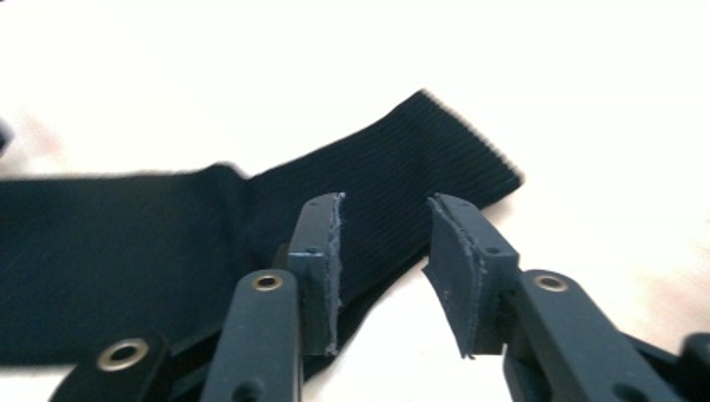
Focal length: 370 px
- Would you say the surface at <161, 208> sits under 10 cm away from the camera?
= nope
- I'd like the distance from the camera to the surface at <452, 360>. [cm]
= 12.9
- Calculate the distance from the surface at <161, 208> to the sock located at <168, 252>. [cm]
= 2.6
